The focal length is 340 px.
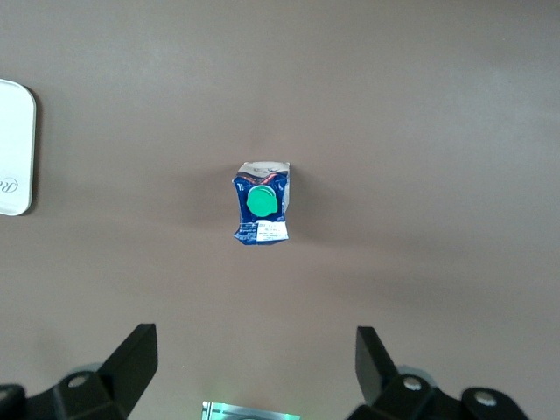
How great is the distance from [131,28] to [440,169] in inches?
20.97

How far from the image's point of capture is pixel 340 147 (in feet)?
1.790

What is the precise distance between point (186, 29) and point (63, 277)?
1.572 feet

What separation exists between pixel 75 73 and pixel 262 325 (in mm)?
521

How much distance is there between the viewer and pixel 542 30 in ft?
1.644

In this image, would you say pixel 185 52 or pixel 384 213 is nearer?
pixel 185 52

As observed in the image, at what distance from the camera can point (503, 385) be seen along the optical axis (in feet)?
2.097

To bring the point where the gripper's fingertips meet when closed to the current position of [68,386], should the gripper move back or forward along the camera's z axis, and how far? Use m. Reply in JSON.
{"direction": "back", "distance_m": 0.061}

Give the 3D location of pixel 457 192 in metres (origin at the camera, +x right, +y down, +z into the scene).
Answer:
(0.290, -0.032, 0.558)

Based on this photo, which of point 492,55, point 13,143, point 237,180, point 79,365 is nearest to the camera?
point 237,180

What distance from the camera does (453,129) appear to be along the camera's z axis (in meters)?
0.535

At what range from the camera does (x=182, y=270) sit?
599 mm

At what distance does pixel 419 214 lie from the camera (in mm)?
568

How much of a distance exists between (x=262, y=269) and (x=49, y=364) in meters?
0.461

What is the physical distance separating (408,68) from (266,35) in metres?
0.222

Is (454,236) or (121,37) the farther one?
(454,236)

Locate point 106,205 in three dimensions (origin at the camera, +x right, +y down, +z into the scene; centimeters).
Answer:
(-30.0, -1.1, 57.4)

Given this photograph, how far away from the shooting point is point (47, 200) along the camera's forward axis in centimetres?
57.4

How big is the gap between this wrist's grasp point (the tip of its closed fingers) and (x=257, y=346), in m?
0.505

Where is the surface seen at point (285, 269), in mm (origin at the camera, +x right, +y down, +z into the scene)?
(6, 101, 595)

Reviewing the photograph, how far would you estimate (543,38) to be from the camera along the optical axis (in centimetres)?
50.4

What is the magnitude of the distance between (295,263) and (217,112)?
0.284 m

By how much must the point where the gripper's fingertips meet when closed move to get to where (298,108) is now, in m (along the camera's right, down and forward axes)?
(0.037, -0.221, 0.370)

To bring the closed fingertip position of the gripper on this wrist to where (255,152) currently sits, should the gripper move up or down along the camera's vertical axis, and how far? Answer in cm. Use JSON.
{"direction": "up", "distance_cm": 15.5}

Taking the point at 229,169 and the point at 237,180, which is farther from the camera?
the point at 229,169

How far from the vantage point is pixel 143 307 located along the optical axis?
617 mm

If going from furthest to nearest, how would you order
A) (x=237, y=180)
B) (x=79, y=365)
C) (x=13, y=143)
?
(x=79, y=365)
(x=13, y=143)
(x=237, y=180)
